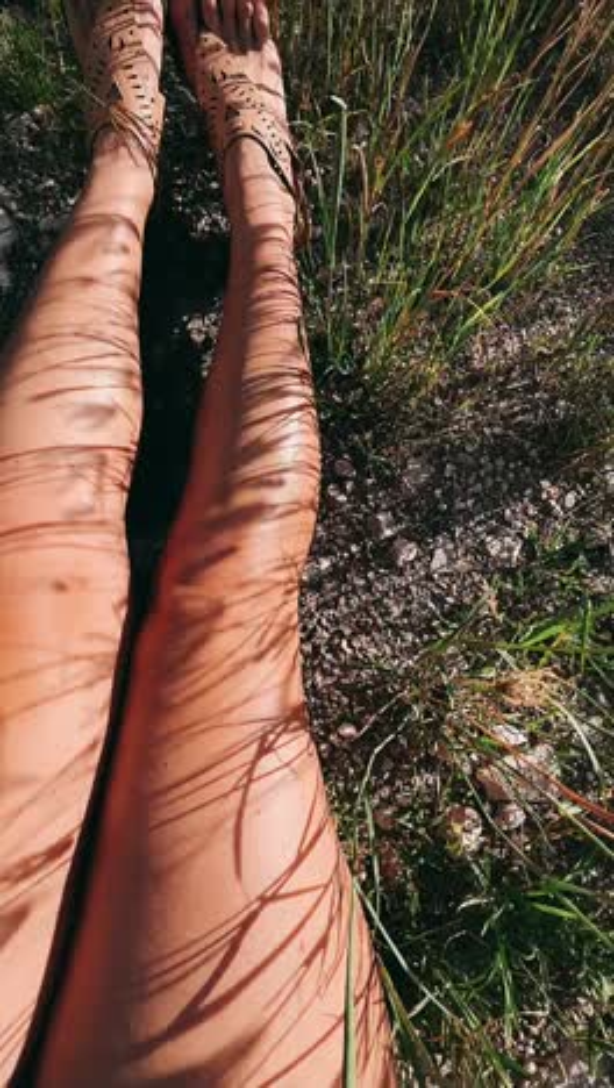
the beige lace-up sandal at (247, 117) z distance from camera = 99 cm
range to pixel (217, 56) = 104 cm
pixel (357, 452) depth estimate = 100 cm
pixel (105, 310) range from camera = 87 cm
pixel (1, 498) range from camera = 80 cm
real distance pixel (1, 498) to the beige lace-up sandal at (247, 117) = 38 cm
